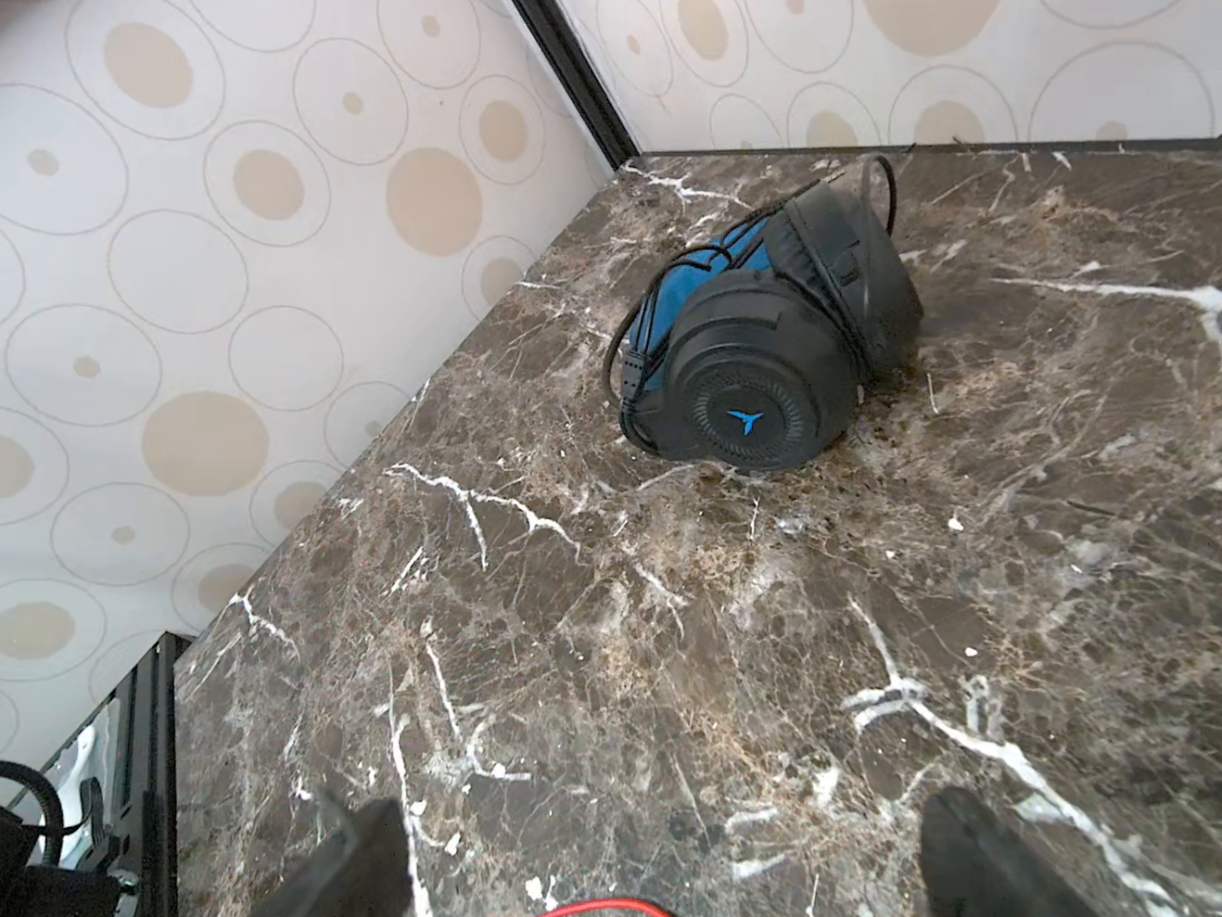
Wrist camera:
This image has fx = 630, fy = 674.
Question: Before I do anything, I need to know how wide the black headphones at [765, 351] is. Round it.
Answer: The black headphones at [765, 351]: about 7 in.

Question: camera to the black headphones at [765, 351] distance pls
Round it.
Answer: Maybe 11 in.

